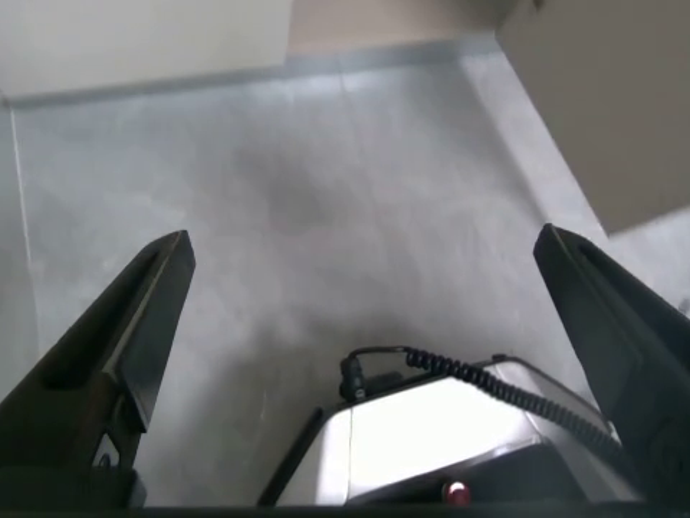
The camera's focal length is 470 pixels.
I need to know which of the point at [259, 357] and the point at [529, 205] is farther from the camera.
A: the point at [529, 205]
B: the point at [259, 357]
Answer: A
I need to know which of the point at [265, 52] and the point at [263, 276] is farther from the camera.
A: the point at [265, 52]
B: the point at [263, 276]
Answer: B
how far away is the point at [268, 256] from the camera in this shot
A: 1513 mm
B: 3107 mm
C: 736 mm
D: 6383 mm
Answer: C
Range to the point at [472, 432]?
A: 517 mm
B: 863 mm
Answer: A
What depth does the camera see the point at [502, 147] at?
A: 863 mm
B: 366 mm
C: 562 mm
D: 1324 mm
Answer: A
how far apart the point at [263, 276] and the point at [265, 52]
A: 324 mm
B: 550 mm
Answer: A
